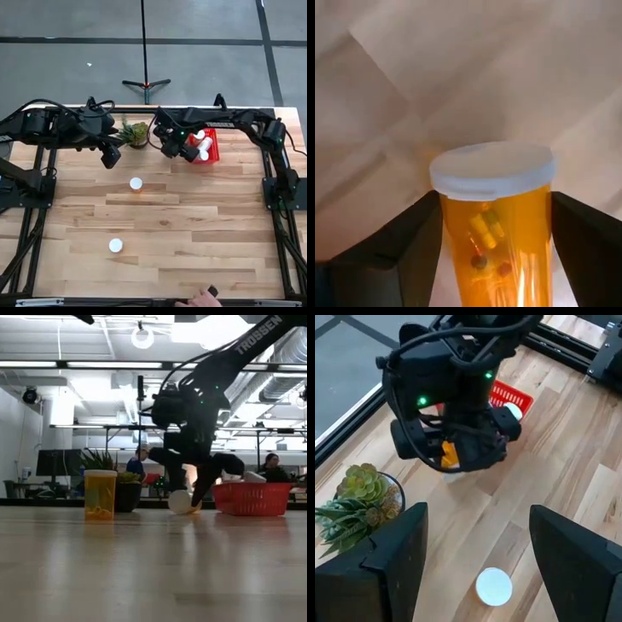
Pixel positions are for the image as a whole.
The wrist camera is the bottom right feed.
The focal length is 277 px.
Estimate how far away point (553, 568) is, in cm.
8.7
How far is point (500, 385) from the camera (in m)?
0.512
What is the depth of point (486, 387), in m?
0.320
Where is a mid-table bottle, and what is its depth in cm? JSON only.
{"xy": [493, 587], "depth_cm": 34.2}
